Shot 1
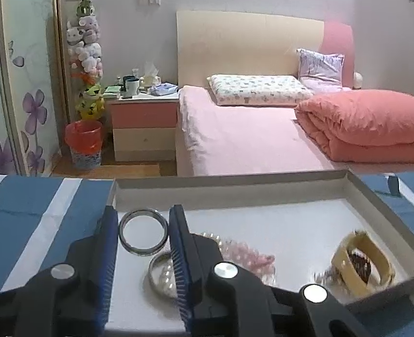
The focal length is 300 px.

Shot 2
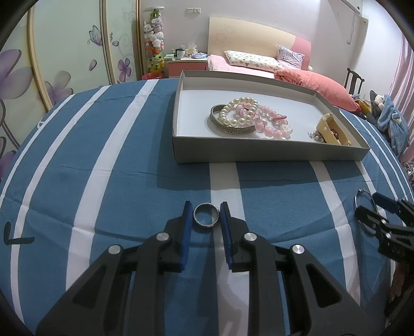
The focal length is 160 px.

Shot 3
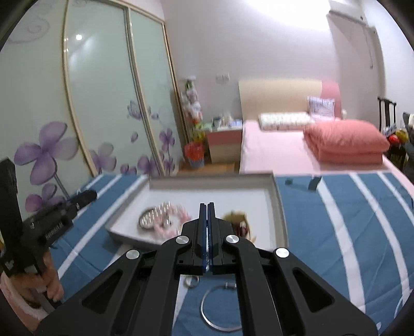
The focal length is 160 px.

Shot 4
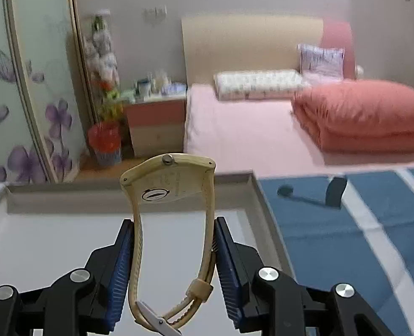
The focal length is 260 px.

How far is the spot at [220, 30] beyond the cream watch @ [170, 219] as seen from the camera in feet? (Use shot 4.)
5.0 feet
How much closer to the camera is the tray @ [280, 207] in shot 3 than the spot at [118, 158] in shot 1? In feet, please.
5.7 feet
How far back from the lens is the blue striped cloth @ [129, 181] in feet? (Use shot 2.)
0.5 feet
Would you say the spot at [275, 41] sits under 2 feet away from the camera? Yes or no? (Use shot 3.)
No
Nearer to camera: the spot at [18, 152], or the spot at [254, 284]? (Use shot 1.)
The spot at [254, 284]
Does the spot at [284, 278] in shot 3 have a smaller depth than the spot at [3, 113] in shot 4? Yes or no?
Yes
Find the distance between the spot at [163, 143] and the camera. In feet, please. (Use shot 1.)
6.5 feet
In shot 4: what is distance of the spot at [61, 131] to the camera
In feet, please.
5.3 feet
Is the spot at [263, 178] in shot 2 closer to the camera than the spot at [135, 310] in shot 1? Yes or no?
Yes
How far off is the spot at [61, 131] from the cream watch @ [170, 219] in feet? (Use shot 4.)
5.5 feet
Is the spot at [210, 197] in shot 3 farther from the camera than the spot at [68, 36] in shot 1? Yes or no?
No
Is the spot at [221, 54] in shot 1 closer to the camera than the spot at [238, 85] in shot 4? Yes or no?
No
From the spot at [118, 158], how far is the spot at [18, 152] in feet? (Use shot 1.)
2.5 feet
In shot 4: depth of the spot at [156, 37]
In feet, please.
6.1 feet
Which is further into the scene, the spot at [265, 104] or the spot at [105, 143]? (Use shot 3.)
The spot at [265, 104]
